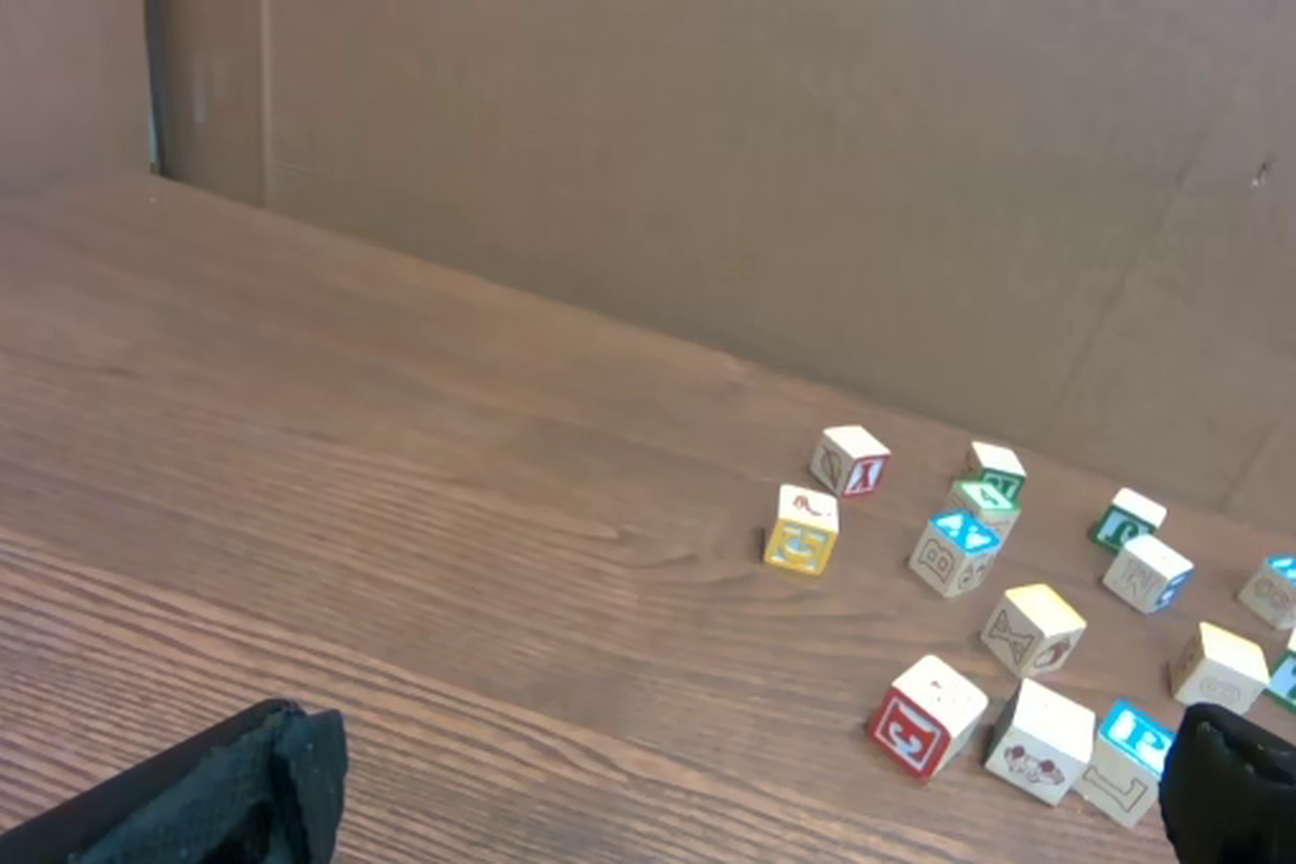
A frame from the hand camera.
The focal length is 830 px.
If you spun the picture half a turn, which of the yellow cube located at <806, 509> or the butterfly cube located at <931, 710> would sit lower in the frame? The yellow cube
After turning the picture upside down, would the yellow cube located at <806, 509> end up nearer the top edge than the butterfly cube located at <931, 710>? No
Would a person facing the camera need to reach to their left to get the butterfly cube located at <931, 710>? Yes
